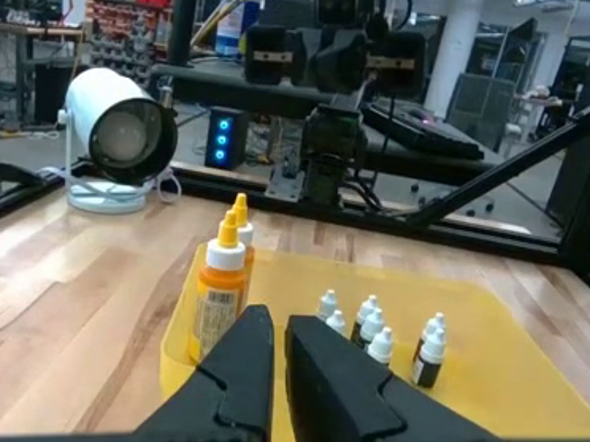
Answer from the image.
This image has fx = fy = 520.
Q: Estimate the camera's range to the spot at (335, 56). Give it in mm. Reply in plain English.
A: 519 millimeters.
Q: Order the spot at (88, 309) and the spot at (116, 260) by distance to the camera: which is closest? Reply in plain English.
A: That would be the spot at (88, 309).
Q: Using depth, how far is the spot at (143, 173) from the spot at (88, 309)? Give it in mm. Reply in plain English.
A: Around 273 millimeters.
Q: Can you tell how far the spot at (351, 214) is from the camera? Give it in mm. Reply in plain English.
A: 749 millimeters from the camera.
